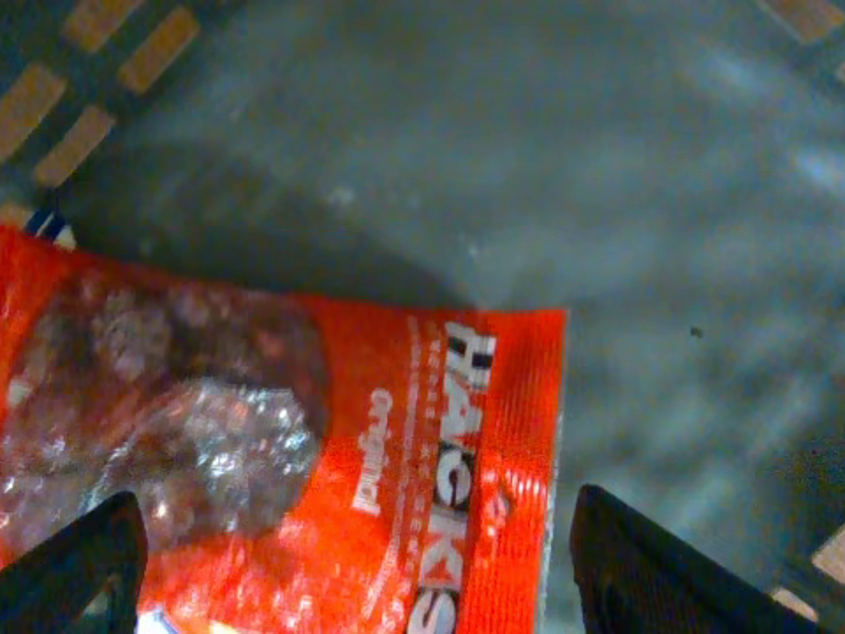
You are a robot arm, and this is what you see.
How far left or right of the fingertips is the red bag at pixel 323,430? For the red bag at pixel 323,430: 0.9cm to the left.
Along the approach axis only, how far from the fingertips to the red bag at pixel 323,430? Estimated 4.4cm.
